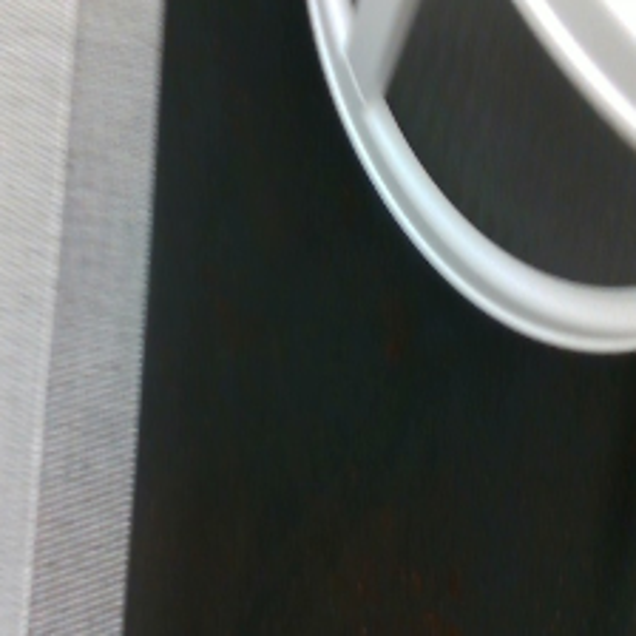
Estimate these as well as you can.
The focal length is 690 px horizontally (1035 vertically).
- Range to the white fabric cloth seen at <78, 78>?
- Estimated at 34.3 centimetres.
